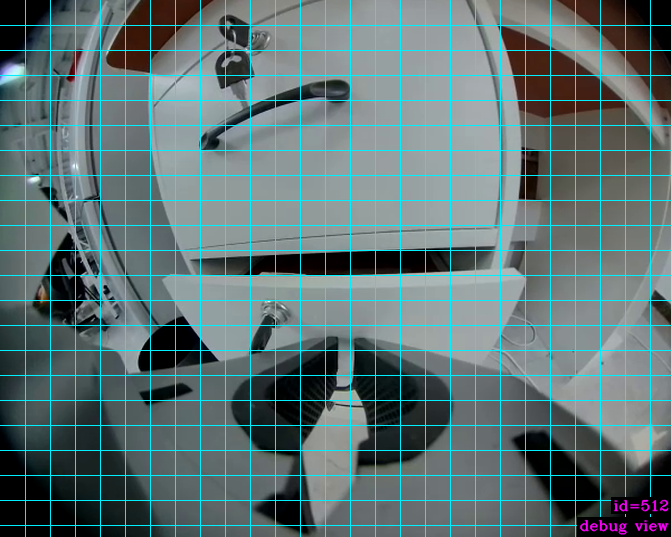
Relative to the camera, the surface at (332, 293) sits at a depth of 99 millimeters.
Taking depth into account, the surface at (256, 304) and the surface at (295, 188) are 84 millimeters apart.
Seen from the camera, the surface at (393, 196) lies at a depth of 89 millimeters.
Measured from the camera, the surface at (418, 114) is 62 millimeters away.
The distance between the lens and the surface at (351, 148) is 79 millimeters.
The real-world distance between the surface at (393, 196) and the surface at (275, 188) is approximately 75 millimeters.
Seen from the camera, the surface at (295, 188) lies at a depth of 99 millimeters.
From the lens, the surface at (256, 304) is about 113 millimeters away.
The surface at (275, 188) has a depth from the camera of 101 millimeters.
